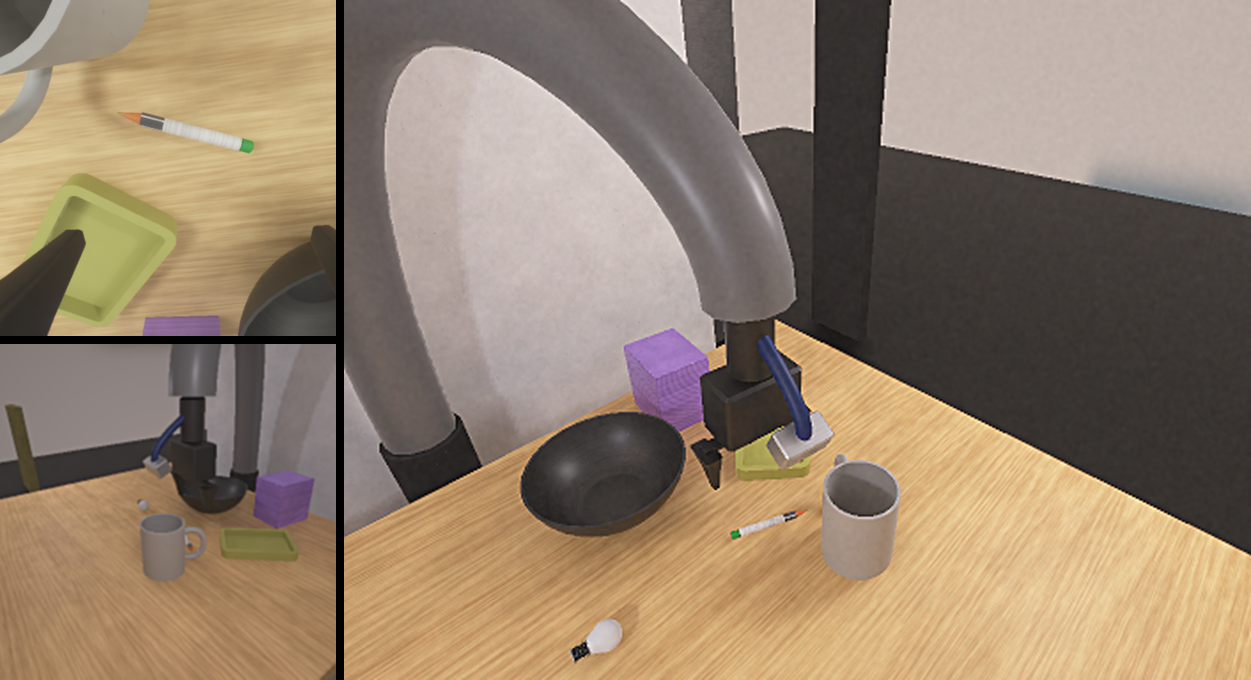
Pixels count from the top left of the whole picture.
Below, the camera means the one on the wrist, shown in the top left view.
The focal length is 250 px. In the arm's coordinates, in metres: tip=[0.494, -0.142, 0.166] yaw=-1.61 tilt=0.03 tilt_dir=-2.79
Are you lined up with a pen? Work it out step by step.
Pen: pixel (190, 131)
Going straight down, the gripper lands at: (195, 151)
Gap right in the picture: about -0.003 m
Gap up in the picture: about 0.017 m
Picture right, in the arm's axes = (cos(yaw), sin(yaw)) = (cos(-1.61), sin(-1.61)) = (-0.039, -0.999)
Picture up, in the arm's axes = (-sin(yaw), cos(yaw)) = (0.999, -0.039)
Move = gap right * picture right + gap up * picture up = -0.003 * (-0.039, -0.999) + 0.017 * (0.999, -0.039) = (0.017, 0.002) m
Goal = tip + move = (0.494, -0.142) + (0.017, 0.002) = (0.511, -0.140) m
Distance to move = sqrt(0.017^2 + 0.002^2) = 0.017 m
Lined up (within 0.02 m)? 0.017 < 0.02, so yes
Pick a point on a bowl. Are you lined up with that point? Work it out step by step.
Bowl: pixel (320, 301)
Going straight down, the gripper lands at: (195, 151)
Gap right in the picture: about 0.116 m
Gap up in the picture: about -0.155 m
Picture right, in the arm's axes = (cos(yaw), sin(yaw)) = (cos(-1.61), sin(-1.61)) = (-0.039, -0.999)
Picture up, in the arm's axes = (-sin(yaw), cos(yaw)) = (0.999, -0.039)
Move = gap right * picture right + gap up * picture up = 0.116 * (-0.039, -0.999) + (-0.155) * (0.999, -0.039) = (-0.159, -0.110) m
Goal = tip + move = (0.494, -0.142) + (-0.159, -0.110) = (0.335, -0.252) m
Distance to move = sqrt((-0.159)^2 + (-0.110)^2) = 0.193 m
Lined up (within 0.02 m)? 0.193 >= 0.02, so no
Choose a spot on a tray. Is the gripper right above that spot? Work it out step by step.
Tray: pixel (108, 245)
Going straight down, the gripper lands at: (195, 151)
Gap right in the picture: about -0.070 m
Gap up in the picture: about -0.080 m
Picture right, in the arm's axes = (cos(yaw), sin(yaw)) = (cos(-1.61), sin(-1.61)) = (-0.039, -0.999)
Picture up, in the arm's axes = (-sin(yaw), cos(yaw)) = (0.999, -0.039)
Move = gap right * picture right + gap up * picture up = -0.070 * (-0.039, -0.999) + (-0.080) * (0.999, -0.039) = (-0.077, 0.073) m
Goal = tip + move = (0.494, -0.142) + (-0.077, 0.073) = (0.417, -0.069) m
Distance to move = sqrt((-0.077)^2 + 0.073^2) = 0.106 m
Lined up (within 0.02 m)? 0.106 >= 0.02, so no
